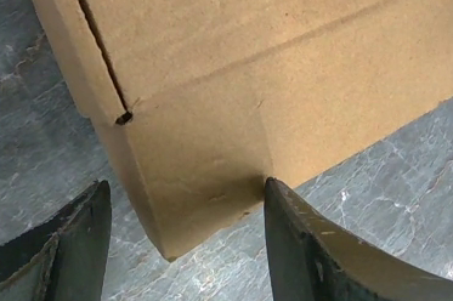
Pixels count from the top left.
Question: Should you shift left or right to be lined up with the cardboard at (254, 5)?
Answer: Right.

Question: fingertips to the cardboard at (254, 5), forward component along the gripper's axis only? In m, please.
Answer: About 0.028 metres.

